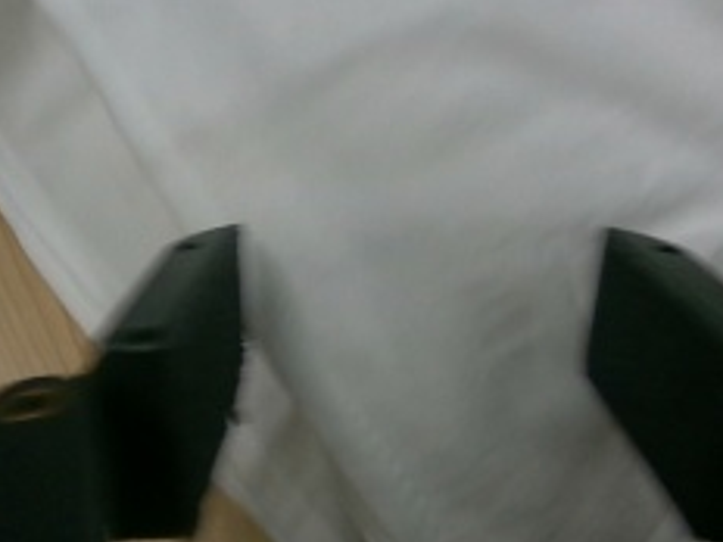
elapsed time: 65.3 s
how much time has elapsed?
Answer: 65.3 seconds have elapsed.
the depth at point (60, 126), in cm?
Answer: Depth: 17.1 centimeters.
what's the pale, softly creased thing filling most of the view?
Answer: it's a piece of white cloth.
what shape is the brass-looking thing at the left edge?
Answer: it looks round, like a ring.
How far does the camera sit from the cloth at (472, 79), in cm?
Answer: It's about 16.7 centimeters away.
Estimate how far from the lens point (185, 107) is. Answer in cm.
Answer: The depth is 16.9 centimeters.
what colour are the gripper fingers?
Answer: the gripper fingers are black.
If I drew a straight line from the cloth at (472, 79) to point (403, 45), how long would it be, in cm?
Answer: The distance is about 1.9 centimeters.
